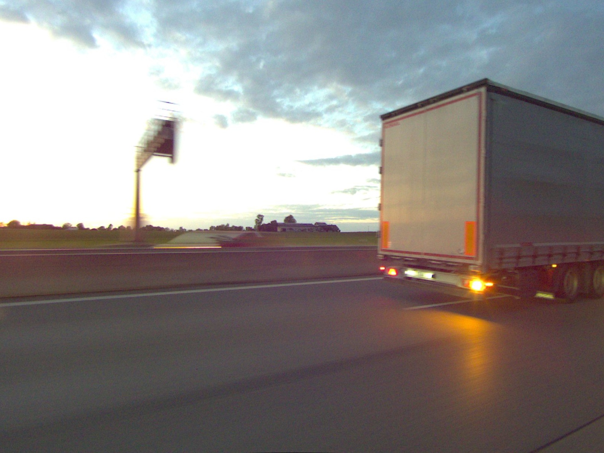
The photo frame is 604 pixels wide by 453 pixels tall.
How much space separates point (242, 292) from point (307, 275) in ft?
9.95

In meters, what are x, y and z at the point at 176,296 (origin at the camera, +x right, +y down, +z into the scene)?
(-2.67, 1.43, 7.81)

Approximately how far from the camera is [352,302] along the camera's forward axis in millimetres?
7355

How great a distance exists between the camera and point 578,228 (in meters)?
8.17

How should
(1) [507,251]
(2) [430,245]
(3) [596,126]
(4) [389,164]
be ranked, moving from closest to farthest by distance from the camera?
(2) [430,245]
(4) [389,164]
(1) [507,251]
(3) [596,126]

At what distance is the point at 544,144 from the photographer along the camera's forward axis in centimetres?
738

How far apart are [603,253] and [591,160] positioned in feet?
6.94

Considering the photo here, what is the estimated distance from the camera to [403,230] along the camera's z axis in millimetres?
5816

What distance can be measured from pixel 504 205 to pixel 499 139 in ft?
3.65

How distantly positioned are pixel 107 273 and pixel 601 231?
1139 centimetres

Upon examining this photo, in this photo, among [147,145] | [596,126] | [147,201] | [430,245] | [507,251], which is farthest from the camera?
[147,201]

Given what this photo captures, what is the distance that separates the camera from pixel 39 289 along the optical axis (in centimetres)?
747

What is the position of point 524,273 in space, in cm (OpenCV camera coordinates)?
(416, 86, 702)

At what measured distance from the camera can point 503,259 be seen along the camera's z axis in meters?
6.68

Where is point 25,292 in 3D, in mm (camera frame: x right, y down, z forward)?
(-5570, 1280, 7355)

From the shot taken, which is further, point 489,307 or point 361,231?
point 489,307

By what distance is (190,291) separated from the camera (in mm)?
8342

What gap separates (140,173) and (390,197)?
26.4 m

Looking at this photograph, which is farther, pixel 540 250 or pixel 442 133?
pixel 540 250

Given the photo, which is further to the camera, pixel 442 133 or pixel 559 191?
pixel 559 191

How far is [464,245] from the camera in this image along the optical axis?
20.2 ft

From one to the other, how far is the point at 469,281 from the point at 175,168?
19.0m

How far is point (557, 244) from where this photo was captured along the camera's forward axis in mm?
7635
